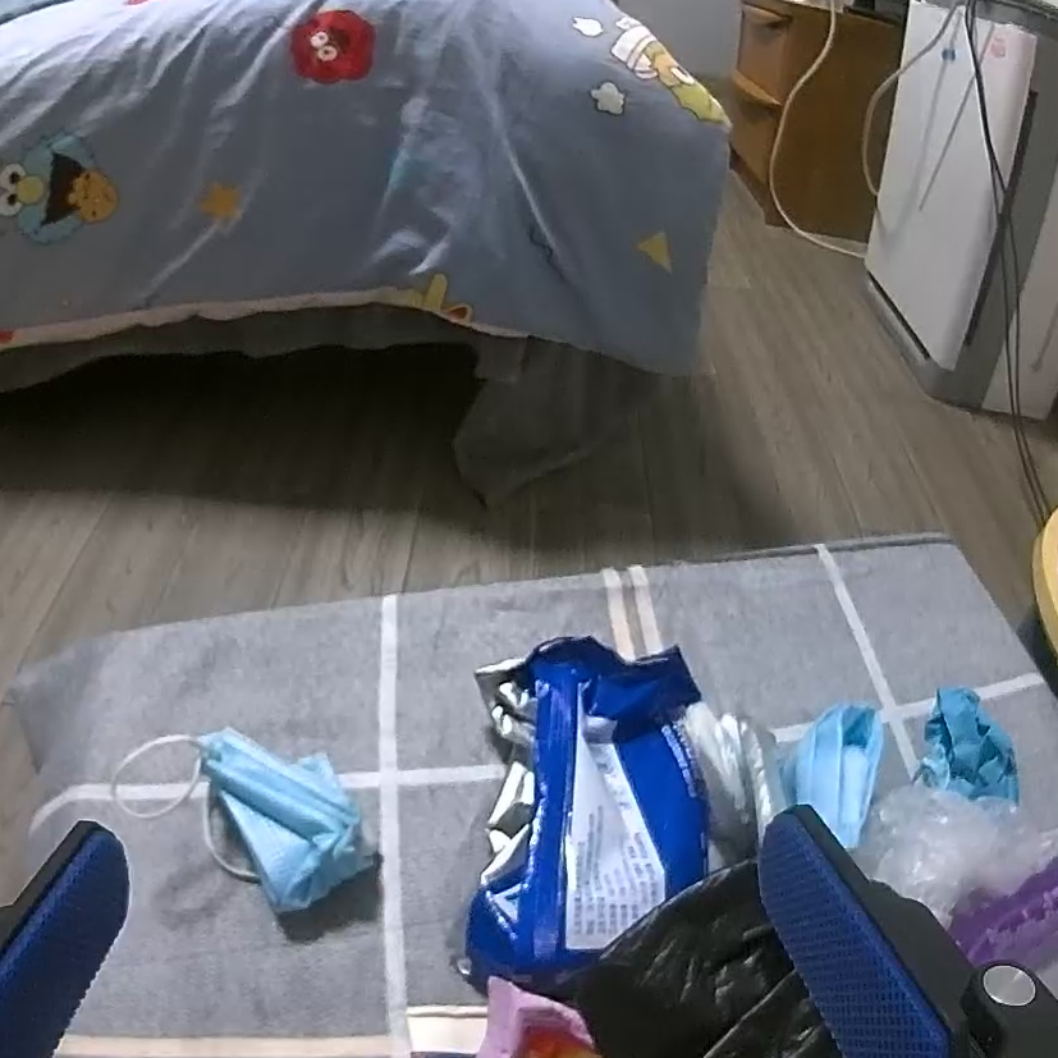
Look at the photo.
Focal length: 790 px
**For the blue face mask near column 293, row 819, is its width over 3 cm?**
yep

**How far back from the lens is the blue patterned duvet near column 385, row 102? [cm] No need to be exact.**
58

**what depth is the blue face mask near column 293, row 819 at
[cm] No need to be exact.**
29

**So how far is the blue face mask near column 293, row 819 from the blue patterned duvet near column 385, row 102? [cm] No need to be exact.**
59

